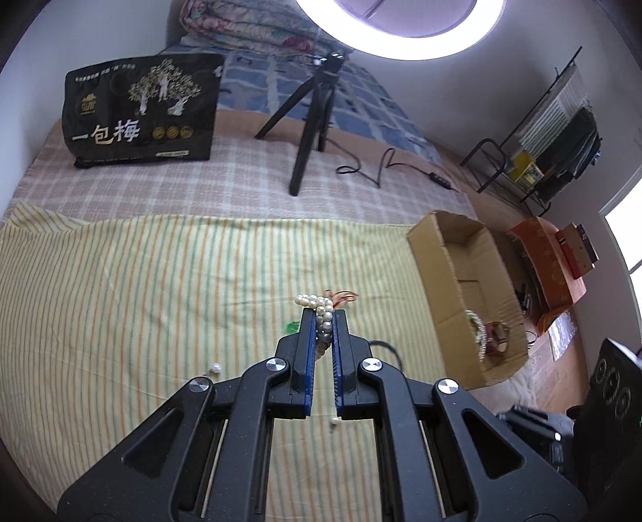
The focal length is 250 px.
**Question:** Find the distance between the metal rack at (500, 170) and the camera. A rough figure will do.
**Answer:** Looks like 55 inches.

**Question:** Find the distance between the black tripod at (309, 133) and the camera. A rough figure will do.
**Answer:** Looks like 12 inches.

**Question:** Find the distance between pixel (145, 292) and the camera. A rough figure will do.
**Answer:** Looks like 7 inches.

